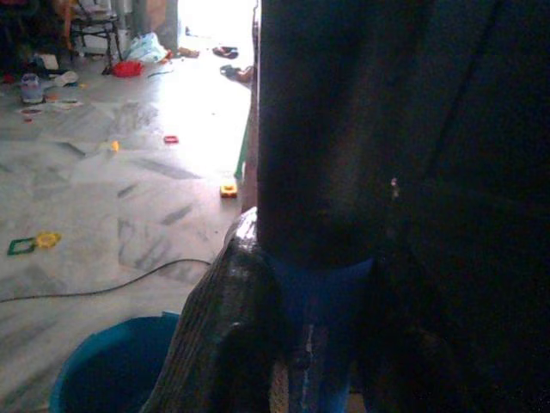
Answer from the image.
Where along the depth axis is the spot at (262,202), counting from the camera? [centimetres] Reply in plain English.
Relative to the camera, the spot at (262,202) sits at a depth of 6.5 cm.
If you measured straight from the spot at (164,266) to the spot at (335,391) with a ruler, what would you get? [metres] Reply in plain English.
As the crow flies, the spot at (164,266) to the spot at (335,391) is 0.854 m.
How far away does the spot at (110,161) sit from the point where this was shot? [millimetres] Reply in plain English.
Relative to the camera, the spot at (110,161) sits at a depth of 1207 mm.
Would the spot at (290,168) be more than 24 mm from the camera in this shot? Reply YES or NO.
YES
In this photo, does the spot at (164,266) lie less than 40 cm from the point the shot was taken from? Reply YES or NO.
NO
